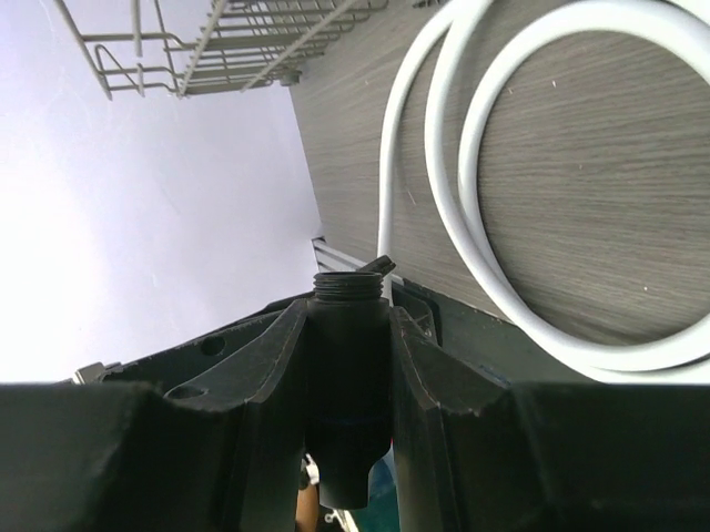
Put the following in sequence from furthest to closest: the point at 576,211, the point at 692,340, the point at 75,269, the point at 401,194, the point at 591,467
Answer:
the point at 75,269
the point at 401,194
the point at 576,211
the point at 692,340
the point at 591,467

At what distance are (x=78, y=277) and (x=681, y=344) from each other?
74.7 centimetres

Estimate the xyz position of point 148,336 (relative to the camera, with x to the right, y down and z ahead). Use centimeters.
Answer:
(-35.1, 11.9, 72.6)

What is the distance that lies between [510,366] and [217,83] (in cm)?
45.1

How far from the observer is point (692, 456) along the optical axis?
0.030m

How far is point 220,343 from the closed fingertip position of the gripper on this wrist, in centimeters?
5.5

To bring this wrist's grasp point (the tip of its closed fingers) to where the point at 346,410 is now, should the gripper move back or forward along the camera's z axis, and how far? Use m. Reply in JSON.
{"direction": "back", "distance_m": 0.022}

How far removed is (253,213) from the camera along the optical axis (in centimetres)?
75.5

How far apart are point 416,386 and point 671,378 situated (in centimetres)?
20.8

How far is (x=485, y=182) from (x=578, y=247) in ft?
0.288

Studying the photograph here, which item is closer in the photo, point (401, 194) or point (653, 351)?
point (653, 351)

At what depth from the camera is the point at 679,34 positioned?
173mm

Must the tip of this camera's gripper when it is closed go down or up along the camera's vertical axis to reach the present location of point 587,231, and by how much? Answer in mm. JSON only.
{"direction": "up", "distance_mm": 38}

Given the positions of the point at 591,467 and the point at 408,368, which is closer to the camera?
the point at 591,467

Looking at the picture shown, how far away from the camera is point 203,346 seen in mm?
165

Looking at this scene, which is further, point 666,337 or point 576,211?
point 576,211

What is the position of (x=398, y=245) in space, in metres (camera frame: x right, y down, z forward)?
(0.048, -0.023, 0.491)

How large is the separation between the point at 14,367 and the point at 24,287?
0.127 meters

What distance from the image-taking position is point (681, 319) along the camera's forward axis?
0.218 metres

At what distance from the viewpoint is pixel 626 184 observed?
223 mm

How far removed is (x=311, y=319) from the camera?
132 mm

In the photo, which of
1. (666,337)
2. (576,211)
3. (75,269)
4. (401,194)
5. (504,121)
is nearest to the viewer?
(666,337)

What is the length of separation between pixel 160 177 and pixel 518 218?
58.1cm

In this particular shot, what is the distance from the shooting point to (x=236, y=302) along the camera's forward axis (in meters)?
0.775

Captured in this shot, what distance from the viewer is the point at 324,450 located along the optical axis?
0.129 meters

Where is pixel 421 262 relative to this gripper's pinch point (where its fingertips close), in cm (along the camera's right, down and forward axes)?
(7.0, -2.1, 30.6)

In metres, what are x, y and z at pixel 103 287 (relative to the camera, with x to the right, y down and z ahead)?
(-0.401, 0.035, 0.684)
